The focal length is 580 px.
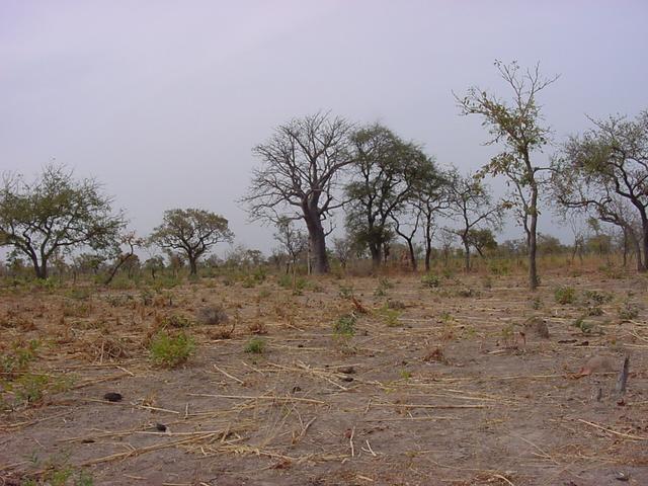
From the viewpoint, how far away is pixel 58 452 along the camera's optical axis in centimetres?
337

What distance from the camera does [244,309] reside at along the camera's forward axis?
10.5 m

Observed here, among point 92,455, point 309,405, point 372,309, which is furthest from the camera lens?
point 372,309

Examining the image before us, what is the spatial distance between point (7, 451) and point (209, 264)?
3997cm

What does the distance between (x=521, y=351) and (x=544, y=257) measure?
2627cm

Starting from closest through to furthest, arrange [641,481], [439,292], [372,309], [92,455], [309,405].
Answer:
[641,481] → [92,455] → [309,405] → [372,309] → [439,292]

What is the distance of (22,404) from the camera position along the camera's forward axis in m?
4.25

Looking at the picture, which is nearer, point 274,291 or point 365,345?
point 365,345

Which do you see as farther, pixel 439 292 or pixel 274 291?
pixel 274 291

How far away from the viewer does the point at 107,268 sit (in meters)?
34.0

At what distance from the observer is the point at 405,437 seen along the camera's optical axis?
344 centimetres

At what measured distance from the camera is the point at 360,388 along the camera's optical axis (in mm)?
4609

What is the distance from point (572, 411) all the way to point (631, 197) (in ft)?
65.8

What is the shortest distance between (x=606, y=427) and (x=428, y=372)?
1.78 meters

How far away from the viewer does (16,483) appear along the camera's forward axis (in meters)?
2.90

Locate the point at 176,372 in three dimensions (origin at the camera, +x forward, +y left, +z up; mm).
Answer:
(5348, 1352, -1184)

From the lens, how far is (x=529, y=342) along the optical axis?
611 cm

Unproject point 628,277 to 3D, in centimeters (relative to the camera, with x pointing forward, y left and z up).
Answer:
(1633, -852, -98)

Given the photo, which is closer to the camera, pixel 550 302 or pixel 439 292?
pixel 550 302

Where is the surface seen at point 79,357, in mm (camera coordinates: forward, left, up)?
(5945, 2494, -1172)

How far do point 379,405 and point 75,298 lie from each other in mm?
11220

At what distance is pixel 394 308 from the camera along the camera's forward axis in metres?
9.60

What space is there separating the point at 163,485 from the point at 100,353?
3467mm
